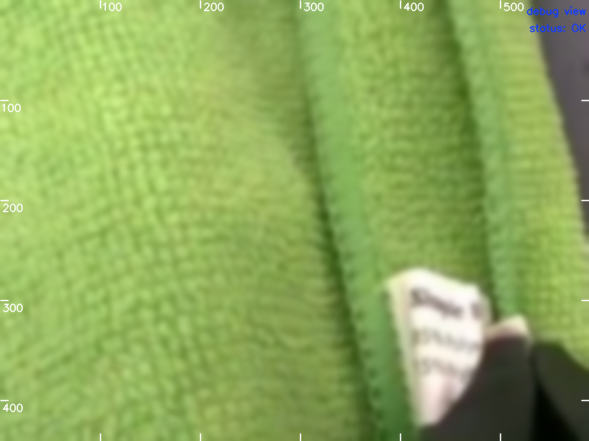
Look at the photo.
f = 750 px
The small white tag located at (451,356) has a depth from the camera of 0.098 m.
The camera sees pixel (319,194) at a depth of 0.115 m.
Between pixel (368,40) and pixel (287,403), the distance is 0.054 m.
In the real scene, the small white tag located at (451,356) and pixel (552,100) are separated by 0.044 m, point to point.
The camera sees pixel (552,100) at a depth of 0.111 m.
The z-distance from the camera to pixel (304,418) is 0.102 m.
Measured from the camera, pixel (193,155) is 0.110 m away.
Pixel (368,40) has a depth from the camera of 0.114 m.
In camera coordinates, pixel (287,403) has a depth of 0.102 m.
